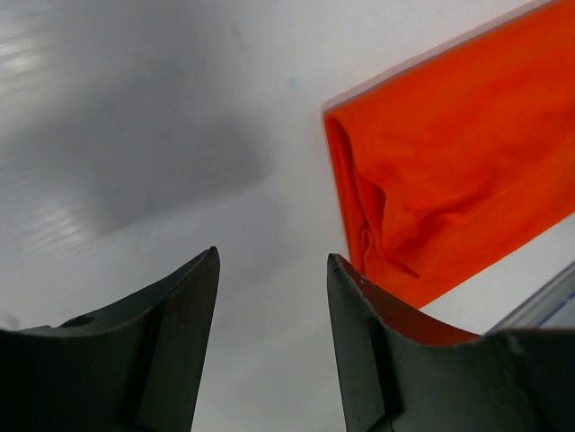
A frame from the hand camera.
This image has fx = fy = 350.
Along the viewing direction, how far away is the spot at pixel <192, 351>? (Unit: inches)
4.4
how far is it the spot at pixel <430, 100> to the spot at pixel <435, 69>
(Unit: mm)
18
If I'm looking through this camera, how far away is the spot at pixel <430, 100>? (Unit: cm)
21.8
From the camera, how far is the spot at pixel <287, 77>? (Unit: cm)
17.7
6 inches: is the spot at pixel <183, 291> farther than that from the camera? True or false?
false
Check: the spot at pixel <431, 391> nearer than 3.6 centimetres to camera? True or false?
false
